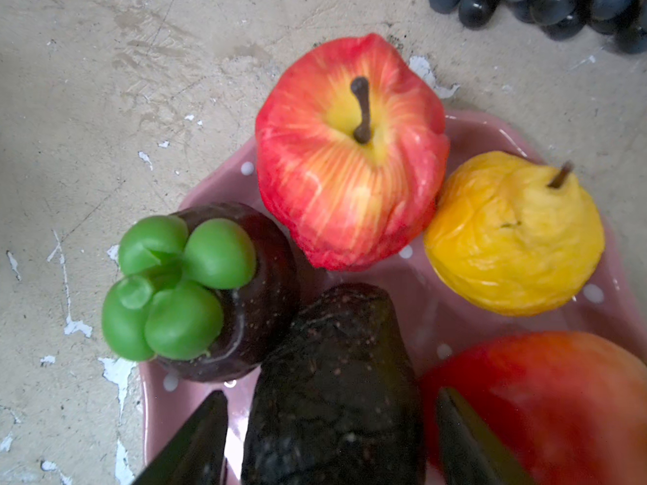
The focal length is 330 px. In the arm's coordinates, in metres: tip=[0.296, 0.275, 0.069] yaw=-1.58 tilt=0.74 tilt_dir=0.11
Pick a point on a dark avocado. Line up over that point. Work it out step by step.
Dark avocado: at (333, 438)
Spot straight below the gripper: (330, 411)
Gap right in the image ≈ 0.002 m
Gap up in the image ≈ -0.004 m
Image right, in the arm's axes = (cos(yaw), sin(yaw)) = (cos(-1.58), sin(-1.58)) = (-0.009, -1.000)
Image up, in the arm's axes = (-sin(yaw), cos(yaw)) = (1.000, -0.009)
Move = gap right * image right + gap up * image up = 0.002 * (-0.009, -1.000) + (-0.004) * (1.000, -0.009) = (-0.004, -0.002) m
Goal = tip + move = (0.296, 0.275) + (-0.004, -0.002) = (0.292, 0.273) m
Distance to move = sqrt((-0.004)^2 + (-0.002)^2) = 0.004 m
Lined up already (within 0.02 m)? 0.004 < 0.02, so yes
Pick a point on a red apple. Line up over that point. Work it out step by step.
Red apple: at (348, 154)
Spot straight below the gripper: (330, 411)
Gap right in the image ≈ 0.006 m
Gap up in the image ≈ 0.063 m
Image right, in the arm's axes = (cos(yaw), sin(yaw)) = (cos(-1.58), sin(-1.58)) = (-0.009, -1.000)
Image up, in the arm's axes = (-sin(yaw), cos(yaw)) = (1.000, -0.009)
Move = gap right * image right + gap up * image up = 0.006 * (-0.009, -1.000) + 0.063 * (1.000, -0.009) = (0.063, -0.007) m
Goal = tip + move = (0.296, 0.275) + (0.063, -0.007) = (0.359, 0.268) m
Distance to move = sqrt(0.063^2 + (-0.007)^2) = 0.063 m
Lined up already (within 0.02 m)? 0.063 >= 0.02, so no
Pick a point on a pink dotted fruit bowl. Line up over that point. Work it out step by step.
Pink dotted fruit bowl: at (470, 130)
Spot straight below the gripper: (330, 411)
Gap right in the image ≈ 0.057 m
Gap up in the image ≈ 0.099 m
Image right, in the arm's axes = (cos(yaw), sin(yaw)) = (cos(-1.58), sin(-1.58)) = (-0.009, -1.000)
Image up, in the arm's axes = (-sin(yaw), cos(yaw)) = (1.000, -0.009)
Move = gap right * image right + gap up * image up = 0.057 * (-0.009, -1.000) + 0.099 * (1.000, -0.009) = (0.098, -0.058) m
Goal = tip + move = (0.296, 0.275) + (0.098, -0.058) = (0.394, 0.217) m
Distance to move = sqrt(0.098^2 + (-0.058)^2) = 0.114 m
Lined up already (within 0.02 m)? 0.114 >= 0.02, so no
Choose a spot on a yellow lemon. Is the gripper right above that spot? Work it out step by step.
Yellow lemon: at (514, 235)
Spot straight below the gripper: (330, 411)
Gap right in the image ≈ 0.054 m
Gap up in the image ≈ 0.045 m
Image right, in the arm's axes = (cos(yaw), sin(yaw)) = (cos(-1.58), sin(-1.58)) = (-0.009, -1.000)
Image up, in the arm's axes = (-sin(yaw), cos(yaw)) = (1.000, -0.009)
Move = gap right * image right + gap up * image up = 0.054 * (-0.009, -1.000) + 0.045 * (1.000, -0.009) = (0.045, -0.054) m
Goal = tip + move = (0.296, 0.275) + (0.045, -0.054) = (0.341, 0.221) m
Distance to move = sqrt(0.045^2 + (-0.054)^2) = 0.070 m
Lined up (within 0.02 m)? 0.070 >= 0.02, so no
